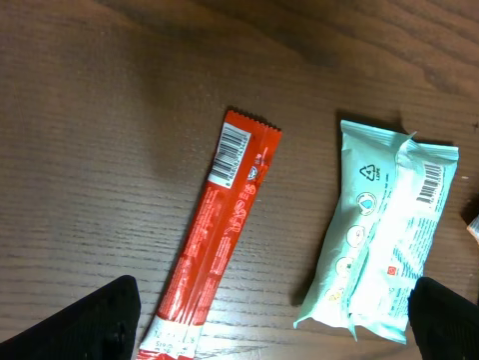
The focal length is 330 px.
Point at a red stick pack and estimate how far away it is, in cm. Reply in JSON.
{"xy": [247, 143], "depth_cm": 18.0}
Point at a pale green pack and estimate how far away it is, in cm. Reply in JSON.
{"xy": [399, 171], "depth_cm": 18.4}
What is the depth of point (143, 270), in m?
0.19
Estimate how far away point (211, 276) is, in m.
0.19
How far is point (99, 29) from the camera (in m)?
0.16
